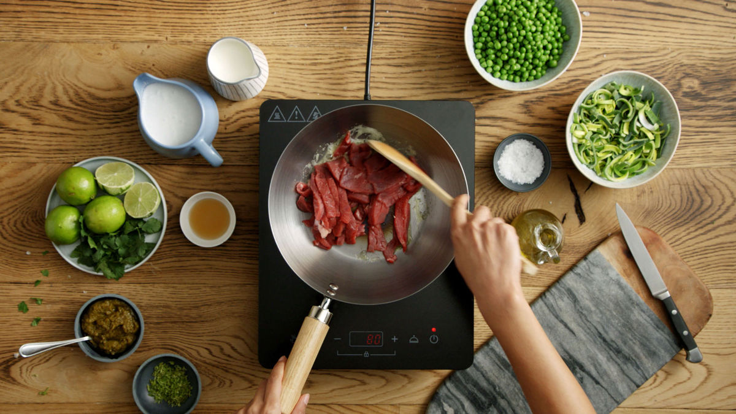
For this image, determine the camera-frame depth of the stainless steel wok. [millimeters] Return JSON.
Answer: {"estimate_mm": 751}
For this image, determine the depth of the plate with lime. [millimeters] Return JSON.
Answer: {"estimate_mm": 729}
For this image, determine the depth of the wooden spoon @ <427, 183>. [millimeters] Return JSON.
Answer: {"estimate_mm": 666}
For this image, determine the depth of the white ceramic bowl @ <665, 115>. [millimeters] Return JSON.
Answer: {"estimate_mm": 760}
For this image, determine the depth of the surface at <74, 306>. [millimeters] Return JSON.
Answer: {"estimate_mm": 791}
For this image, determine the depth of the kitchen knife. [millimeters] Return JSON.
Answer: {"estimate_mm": 767}
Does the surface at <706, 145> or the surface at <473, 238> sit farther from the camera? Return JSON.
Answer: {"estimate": "surface at <706, 145>"}
